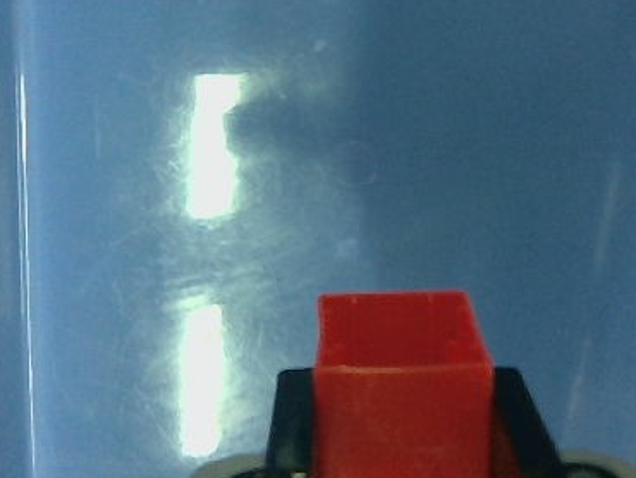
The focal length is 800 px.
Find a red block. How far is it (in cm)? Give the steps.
Location: (403, 377)
Edge pixels: (315, 415), (490, 415)
Span in pixels = 490 − 315 = 175 px
Actual span ≈ 2.9 cm
Depth = focal length × actual span / span in pixels = 800 × 2.9 / 175 = 13.3 cm
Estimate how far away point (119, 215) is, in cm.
26.0
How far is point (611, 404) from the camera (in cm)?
28.0
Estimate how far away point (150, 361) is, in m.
0.272
